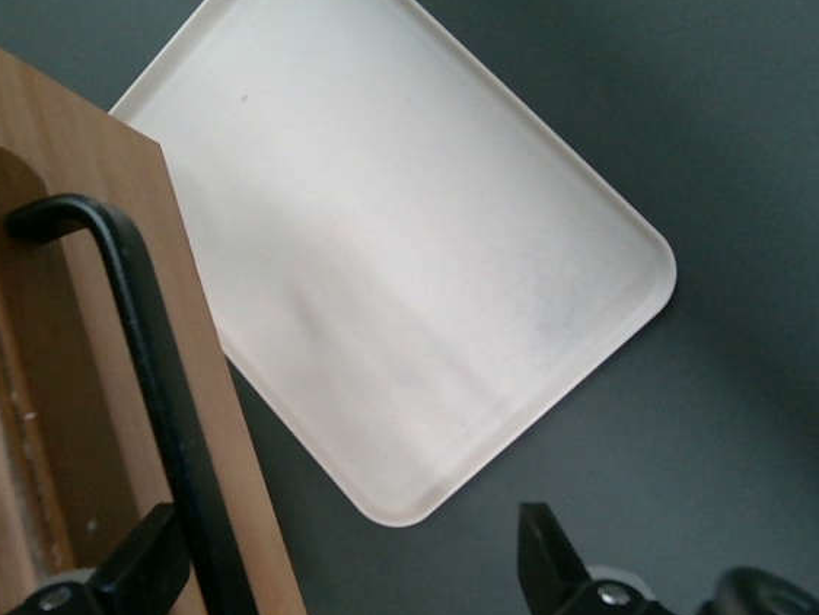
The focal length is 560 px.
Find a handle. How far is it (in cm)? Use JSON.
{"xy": [150, 379], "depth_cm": 13.9}
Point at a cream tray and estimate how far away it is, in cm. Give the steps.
Position in the image: (391, 248)
Edge pixels: (193, 15), (545, 412)
Size in the image = sqrt((545 - 193)^2 + (412 - 15)^2) = 531 px
Real size ≈ 38.8 cm
Depth = focal length * real size / size in the image = 560 * 38.8 / 531 = 40.9 cm
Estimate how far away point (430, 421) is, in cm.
39.2
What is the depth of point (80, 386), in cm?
16.2
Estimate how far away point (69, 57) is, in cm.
45.0
